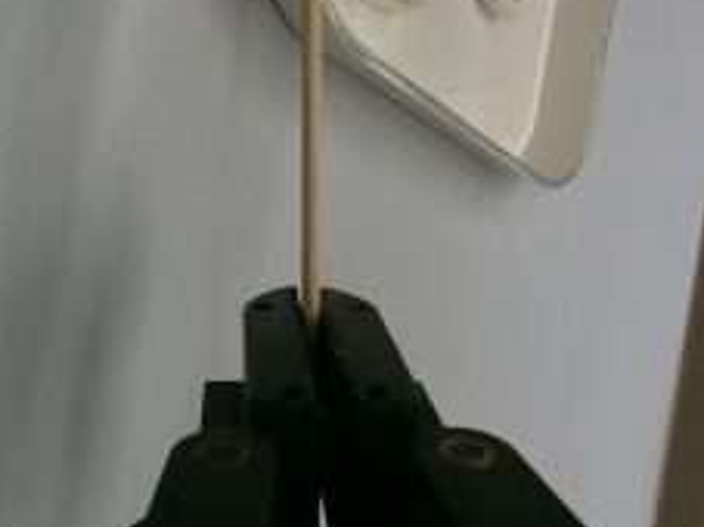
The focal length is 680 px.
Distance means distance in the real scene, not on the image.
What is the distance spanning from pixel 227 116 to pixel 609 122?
216 millimetres

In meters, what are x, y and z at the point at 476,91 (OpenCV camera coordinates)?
(0.036, -0.052, 0.214)

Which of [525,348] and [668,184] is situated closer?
[525,348]

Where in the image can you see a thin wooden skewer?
(308,116)

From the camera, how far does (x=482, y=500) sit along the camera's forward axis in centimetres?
6.3

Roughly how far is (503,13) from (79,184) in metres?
0.148

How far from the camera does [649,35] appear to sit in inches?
13.44

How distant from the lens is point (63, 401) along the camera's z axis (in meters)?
0.113

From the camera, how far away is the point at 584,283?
301mm

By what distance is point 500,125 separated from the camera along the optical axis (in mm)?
229

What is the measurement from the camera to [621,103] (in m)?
0.320

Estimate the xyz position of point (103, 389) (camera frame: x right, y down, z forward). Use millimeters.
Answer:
(-46, 23, 119)

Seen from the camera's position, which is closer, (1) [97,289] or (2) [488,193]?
(1) [97,289]

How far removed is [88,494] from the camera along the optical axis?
0.117 metres

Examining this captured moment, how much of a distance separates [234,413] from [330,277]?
8.8cm

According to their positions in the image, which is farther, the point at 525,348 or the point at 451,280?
the point at 525,348

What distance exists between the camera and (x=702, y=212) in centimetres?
44.1

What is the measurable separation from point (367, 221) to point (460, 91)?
0.054m
